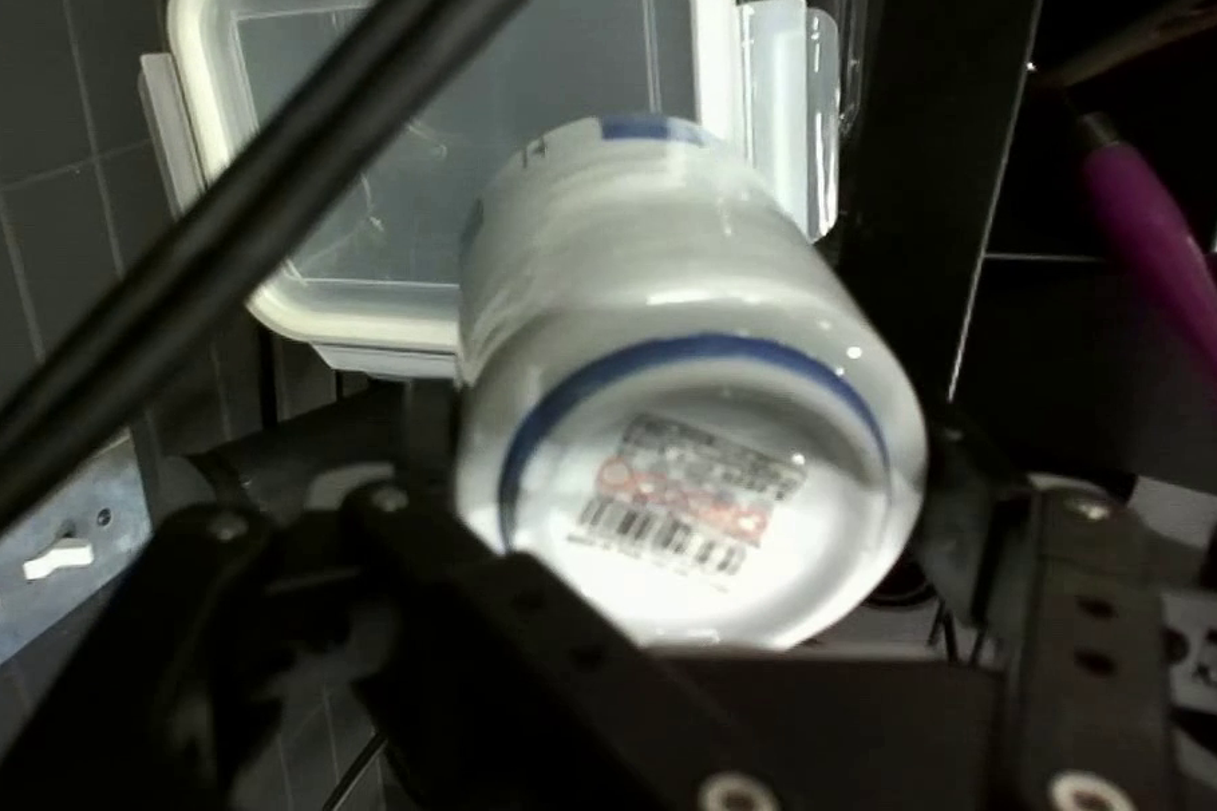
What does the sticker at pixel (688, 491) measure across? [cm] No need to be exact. 3cm
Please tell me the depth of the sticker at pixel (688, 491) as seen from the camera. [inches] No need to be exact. 6in
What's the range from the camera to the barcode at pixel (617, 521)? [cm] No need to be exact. 14cm
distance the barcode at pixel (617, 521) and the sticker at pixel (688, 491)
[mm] 11mm
